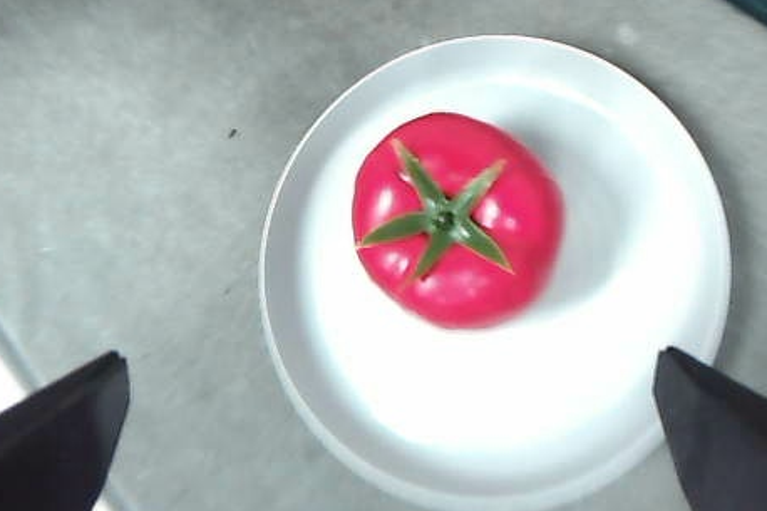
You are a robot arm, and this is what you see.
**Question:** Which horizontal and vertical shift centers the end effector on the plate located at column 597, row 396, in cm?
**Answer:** Adjust 7.6 cm right and 10.2 cm down.

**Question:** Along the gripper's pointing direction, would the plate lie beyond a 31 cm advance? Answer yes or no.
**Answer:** no

